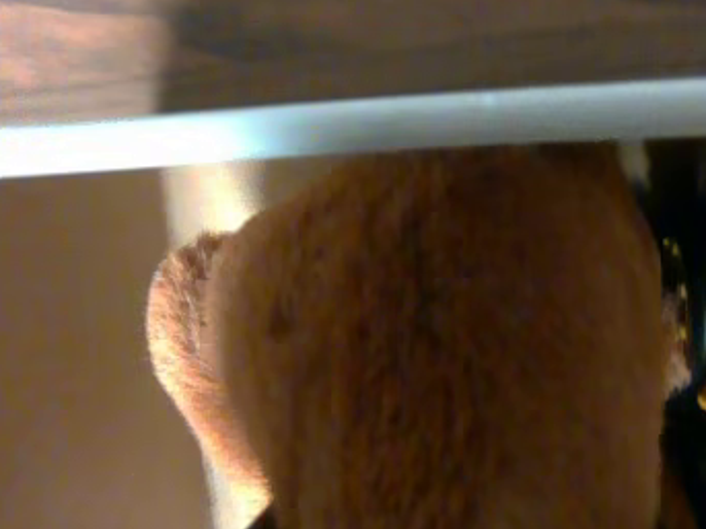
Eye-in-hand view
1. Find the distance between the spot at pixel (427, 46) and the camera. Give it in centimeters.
Close to 13.3 cm.
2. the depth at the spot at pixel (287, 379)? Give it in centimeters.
The depth is 8.0 cm.
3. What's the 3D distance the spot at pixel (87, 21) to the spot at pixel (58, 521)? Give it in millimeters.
It comes to 125 mm.
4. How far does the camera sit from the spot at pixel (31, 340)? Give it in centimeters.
Roughly 17.6 cm from the viewpoint.
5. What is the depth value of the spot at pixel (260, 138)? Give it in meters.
It's roughly 0.143 m from the lens.
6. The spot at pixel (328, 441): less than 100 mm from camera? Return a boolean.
true
